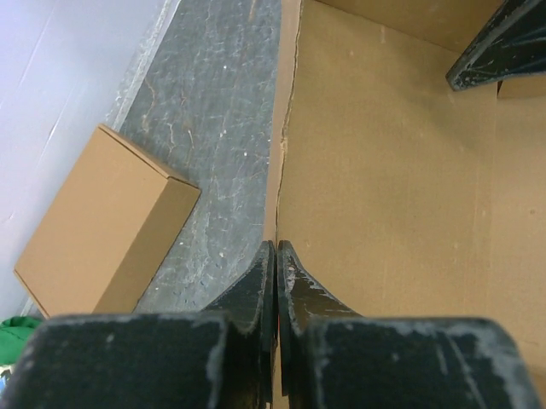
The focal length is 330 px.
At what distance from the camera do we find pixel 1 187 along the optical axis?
0.46 meters

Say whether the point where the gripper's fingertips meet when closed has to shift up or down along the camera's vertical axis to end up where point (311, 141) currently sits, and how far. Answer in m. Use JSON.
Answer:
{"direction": "up", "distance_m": 0.057}

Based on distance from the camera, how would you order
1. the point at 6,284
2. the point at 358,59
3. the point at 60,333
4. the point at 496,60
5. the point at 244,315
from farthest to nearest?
the point at 6,284 > the point at 358,59 > the point at 496,60 > the point at 244,315 > the point at 60,333

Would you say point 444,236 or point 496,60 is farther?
point 444,236

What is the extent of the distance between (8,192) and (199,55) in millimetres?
344

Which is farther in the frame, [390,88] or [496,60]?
[390,88]

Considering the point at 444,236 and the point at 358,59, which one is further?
the point at 444,236

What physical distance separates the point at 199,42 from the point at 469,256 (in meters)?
0.50

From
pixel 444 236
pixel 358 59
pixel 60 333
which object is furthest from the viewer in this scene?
pixel 444 236

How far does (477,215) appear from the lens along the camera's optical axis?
241 millimetres

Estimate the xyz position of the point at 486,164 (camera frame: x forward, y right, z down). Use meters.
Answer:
(0.244, 0.154, -0.029)

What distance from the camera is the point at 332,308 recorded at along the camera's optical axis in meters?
0.08

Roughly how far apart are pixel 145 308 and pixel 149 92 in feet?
1.14

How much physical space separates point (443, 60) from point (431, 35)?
2.2 centimetres

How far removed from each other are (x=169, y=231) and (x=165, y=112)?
0.20m

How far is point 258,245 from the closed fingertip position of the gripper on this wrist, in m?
0.27

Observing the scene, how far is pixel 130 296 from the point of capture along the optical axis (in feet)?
1.49

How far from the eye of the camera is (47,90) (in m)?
0.46

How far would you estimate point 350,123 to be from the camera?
206 mm

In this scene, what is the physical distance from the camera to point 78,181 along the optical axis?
482 mm

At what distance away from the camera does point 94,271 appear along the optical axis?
432 mm

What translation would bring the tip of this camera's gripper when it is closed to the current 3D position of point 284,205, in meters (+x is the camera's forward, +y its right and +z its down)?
(0.045, 0.006, -0.018)

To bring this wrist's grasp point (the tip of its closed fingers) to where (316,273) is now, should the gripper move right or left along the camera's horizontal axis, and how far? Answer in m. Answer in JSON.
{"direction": "right", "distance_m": 0.026}

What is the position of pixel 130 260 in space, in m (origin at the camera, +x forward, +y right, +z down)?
(0.426, -0.189, 0.072)

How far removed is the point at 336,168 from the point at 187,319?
17.8cm

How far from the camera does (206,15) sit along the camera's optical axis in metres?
0.54

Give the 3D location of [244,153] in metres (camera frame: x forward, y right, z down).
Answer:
(0.450, -0.046, -0.068)
